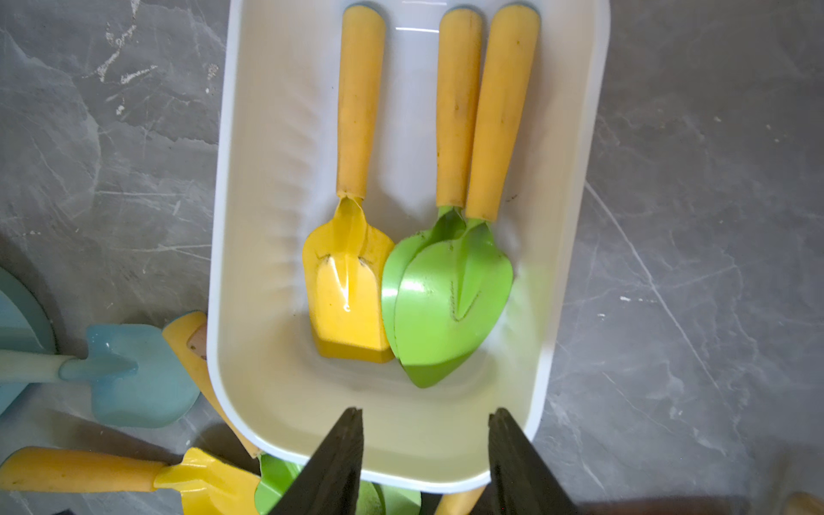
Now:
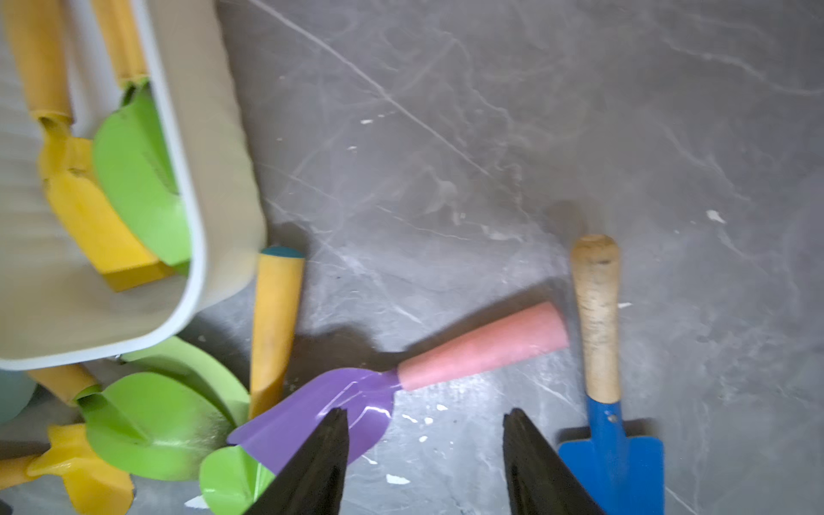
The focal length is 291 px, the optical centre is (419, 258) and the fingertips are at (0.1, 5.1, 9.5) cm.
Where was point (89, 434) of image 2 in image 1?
[257, 489]
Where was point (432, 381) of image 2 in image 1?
out of view
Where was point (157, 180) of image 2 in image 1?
[448, 305]
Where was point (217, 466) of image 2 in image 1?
out of view
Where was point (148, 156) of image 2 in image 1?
[452, 284]
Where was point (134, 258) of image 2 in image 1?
[365, 340]
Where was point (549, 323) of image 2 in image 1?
out of view
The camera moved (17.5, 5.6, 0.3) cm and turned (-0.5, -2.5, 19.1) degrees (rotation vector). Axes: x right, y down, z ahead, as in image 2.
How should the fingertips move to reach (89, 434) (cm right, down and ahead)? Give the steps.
Same point in image 1: (257, 489)
Lens distortion: small
Without the rotation = (257, 489) rotated by (0.5, 2.5, -19.1) degrees = (355, 518)
Parallax in x = 355 − 89 = 266 px
Pixels from centre = 355 − 419 = -64 px
Depth = (focal length × move right − pixels from centre × move ahead) ÷ parallax = (291 × 17.5 − (-64) × 0.3) ÷ 266 = (5092.5 − (-19.2)) ÷ 266 = 5111.7 ÷ 266 = 19.2 cm
Right of the camera ≈ -22.0 cm
Down from the camera ≈ 10.9 cm
From the fingertips = (right, down, depth) − fingertips = (-22.0, 10.9, 19.2) − (0.1, 5.1, 9.5) = (-22.1, 5.8, 9.7) cm
Between the fingers? no
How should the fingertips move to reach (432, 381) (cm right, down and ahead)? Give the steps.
Same point in image 1: out of view, so can't triangulate
Depth ≈ 17.9 cm
Right of the camera ≈ 0.8 cm
Down from the camera ≈ 7.1 cm
From the fingertips = (right, down, depth) − fingertips = (0.8, 7.1, 17.9) − (0.1, 5.1, 9.5) = (0.7, 2.0, 8.4) cm
Between the fingers? no
